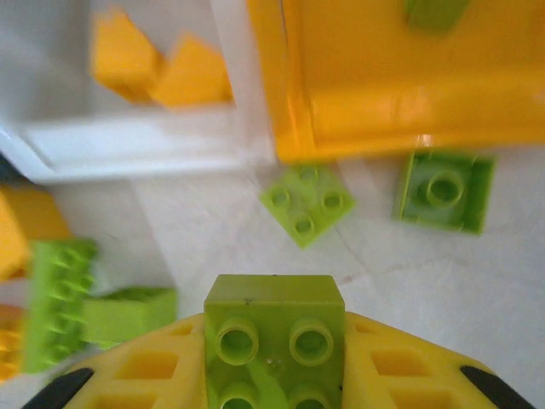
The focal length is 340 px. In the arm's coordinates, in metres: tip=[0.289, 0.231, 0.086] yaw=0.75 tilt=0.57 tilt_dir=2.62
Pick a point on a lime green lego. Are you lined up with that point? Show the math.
Lime green lego: at (275, 327)
Going straight down, the gripper lands at: (273, 331)
Offset right in the picture ~ 0.004 m
Offset up in the picture ~ 0.006 m
Picture right, in the arm's axes = (cos(yaw), sin(yaw)) = (cos(0.75), sin(0.75)) = (0.732, 0.682)
Picture up, in the arm's axes = (-sin(yaw), cos(yaw)) = (-0.682, 0.732)
Move = offset right * picture right + offset up * picture up = 0.004 * (0.732, 0.682) + 0.006 * (-0.682, 0.732) = (-0.001, 0.007) m
Goal = tip + move = (0.289, 0.231) + (-0.001, 0.007) = (0.288, 0.238) m
Length of the move = sqrt((-0.001)**2 + 0.007**2) = 0.007 m
Lined up (within 0.02 m)? 0.007 < 0.02, so yes
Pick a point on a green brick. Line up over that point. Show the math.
Green brick: at (117, 317)
Going straight down, the gripper lands at: (273, 331)
Offset right in the picture ~ -0.079 m
Offset up in the picture ~ -0.010 m, ignoring height (the point only appears above the landing spot because of the viewpoint)
Picture right, in the arm's axes = (cos(yaw), sin(yaw)) = (cos(0.75), sin(0.75)) = (0.732, 0.682)
Picture up, in the arm's axes = (-sin(yaw), cos(yaw)) = (-0.682, 0.732)
Move = offset right * picture right + offset up * picture up = -0.079 * (0.732, 0.682) + (-0.010) * (-0.682, 0.732) = (-0.051, -0.061) m
Goal = tip + move = (0.289, 0.231) + (-0.051, -0.061) = (0.238, 0.170) m
Length of the move = sqrt((-0.051)**2 + (-0.061)**2) = 0.080 m
Lined up already (within 0.02 m)? 0.080 >= 0.02, so no
